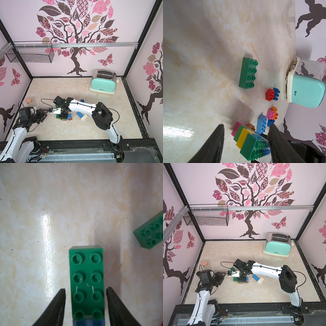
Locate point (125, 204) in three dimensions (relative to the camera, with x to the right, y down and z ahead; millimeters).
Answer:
(74, -63, 149)

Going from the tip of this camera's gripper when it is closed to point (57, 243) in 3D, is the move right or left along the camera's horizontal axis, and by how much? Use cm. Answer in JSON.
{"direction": "left", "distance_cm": 4.7}

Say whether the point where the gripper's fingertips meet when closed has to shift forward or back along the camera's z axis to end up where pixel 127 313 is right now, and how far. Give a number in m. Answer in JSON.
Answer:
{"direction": "back", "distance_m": 0.034}

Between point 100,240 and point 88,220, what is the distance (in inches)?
1.51

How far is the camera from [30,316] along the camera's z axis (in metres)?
0.175

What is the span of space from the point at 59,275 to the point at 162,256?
184mm

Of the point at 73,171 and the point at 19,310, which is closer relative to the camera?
the point at 73,171

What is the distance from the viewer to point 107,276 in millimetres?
161

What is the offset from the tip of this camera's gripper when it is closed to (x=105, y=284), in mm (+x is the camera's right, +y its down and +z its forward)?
(37, 17, 67)

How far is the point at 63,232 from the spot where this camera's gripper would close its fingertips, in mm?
100

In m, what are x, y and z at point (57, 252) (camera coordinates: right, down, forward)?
(-0.041, 0.013, 0.163)

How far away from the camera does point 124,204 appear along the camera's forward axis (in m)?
0.149

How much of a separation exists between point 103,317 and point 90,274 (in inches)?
1.61

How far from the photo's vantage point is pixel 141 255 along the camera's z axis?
15.5 cm

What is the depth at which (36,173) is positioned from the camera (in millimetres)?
154

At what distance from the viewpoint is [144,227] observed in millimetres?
135

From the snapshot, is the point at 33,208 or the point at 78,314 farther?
the point at 33,208

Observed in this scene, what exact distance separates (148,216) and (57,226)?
0.511 feet

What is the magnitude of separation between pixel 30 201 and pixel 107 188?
5.18 inches

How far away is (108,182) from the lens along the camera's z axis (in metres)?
0.148

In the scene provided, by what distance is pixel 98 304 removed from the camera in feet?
0.289

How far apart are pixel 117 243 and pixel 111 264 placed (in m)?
0.036

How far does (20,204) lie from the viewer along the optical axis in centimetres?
16.0

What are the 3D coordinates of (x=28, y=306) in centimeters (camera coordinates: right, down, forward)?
(-9.5, 10.4, 17.4)

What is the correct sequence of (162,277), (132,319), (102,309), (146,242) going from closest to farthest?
(132,319) → (102,309) → (146,242) → (162,277)

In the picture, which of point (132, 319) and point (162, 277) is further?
point (162, 277)

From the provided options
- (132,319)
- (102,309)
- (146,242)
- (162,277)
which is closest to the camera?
(132,319)
